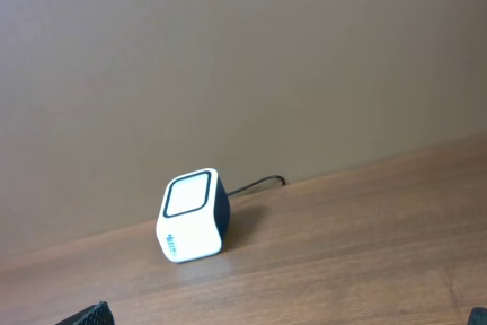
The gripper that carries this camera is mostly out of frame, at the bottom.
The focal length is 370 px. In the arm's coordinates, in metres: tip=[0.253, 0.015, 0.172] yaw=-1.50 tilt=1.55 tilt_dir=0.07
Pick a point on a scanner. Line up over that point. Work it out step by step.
Scanner: at (193, 217)
Where the gripper would land: below the image
Offset right in the image ≈ -0.180 m
Offset up in the image ≈ 0.364 m
Image right, in the arm's axes = (cos(yaw), sin(yaw)) = (cos(-1.50), sin(-1.50)) = (0.071, -0.997)
Image up, in the arm's axes = (-sin(yaw), cos(yaw)) = (0.997, 0.071)
Move = offset right × image right + offset up × image up = -0.180 × (0.071, -0.997) + 0.364 × (0.997, 0.071) = (0.350, 0.205) m
New position = tip + move = (0.253, 0.015) + (0.350, 0.205) = (0.603, 0.220) m
Length of the move = √(0.350² + 0.205²) = 0.406 m
Lined up to begin with (within 0.02 m)? 0.406 ≥ 0.02, so no
